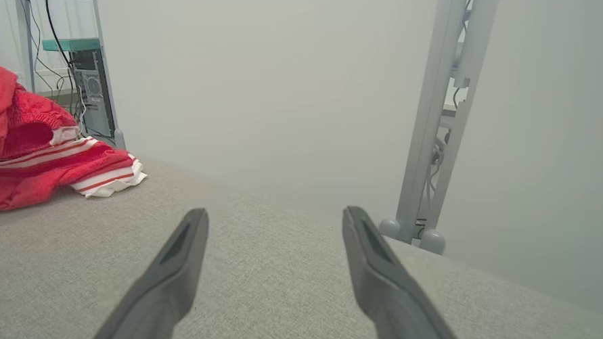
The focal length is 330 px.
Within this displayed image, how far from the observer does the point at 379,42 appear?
0.56 m

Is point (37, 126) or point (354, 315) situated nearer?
point (354, 315)

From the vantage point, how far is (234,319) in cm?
21.4

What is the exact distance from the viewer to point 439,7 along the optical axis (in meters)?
0.50

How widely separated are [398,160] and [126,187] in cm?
43.0

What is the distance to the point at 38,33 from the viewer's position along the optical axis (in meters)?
1.49

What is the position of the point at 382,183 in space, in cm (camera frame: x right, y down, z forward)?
(14.4, 2.5, 61.7)

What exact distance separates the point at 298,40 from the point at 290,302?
514 millimetres

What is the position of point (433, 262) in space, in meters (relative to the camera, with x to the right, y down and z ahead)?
(0.122, 0.087, 0.317)

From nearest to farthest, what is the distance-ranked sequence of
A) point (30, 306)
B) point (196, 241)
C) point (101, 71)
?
point (196, 241) < point (30, 306) < point (101, 71)

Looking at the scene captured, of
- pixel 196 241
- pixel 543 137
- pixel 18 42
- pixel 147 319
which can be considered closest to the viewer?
pixel 147 319

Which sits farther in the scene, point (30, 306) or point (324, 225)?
point (324, 225)

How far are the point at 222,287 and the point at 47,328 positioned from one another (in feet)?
0.38

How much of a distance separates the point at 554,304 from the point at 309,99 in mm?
483

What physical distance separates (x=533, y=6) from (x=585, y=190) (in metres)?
0.25

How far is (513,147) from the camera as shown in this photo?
1.645ft

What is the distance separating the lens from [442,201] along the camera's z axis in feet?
1.89

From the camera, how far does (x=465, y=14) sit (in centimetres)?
49.3

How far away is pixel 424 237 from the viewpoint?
1.969 feet

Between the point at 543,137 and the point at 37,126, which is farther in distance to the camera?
the point at 543,137

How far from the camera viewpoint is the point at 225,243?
0.977ft

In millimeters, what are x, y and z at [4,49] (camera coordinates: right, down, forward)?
(-1797, -732, 1857)

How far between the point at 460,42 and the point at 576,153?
21.5 centimetres
